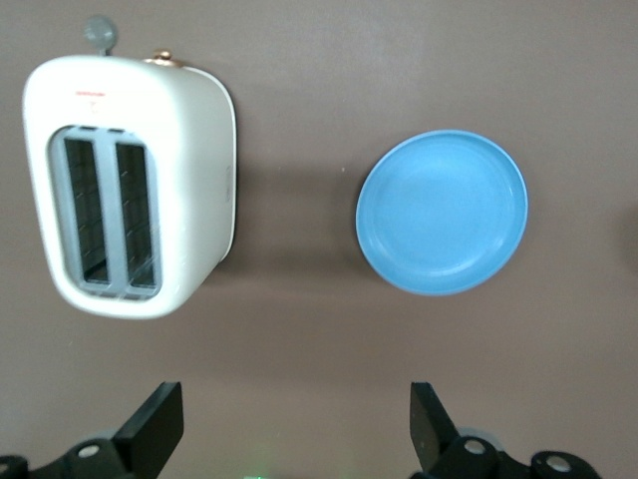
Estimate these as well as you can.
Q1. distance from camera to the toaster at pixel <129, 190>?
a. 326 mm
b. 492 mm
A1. a

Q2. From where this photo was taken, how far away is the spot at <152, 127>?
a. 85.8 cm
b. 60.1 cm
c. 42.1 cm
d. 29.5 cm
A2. d

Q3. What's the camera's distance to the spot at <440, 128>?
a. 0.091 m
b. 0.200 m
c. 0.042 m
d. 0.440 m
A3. d

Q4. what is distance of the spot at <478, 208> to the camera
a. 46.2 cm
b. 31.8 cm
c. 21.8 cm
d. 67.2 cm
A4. a

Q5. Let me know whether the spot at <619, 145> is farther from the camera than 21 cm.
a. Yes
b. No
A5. a

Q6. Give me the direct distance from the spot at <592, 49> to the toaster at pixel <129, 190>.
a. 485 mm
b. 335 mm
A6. a

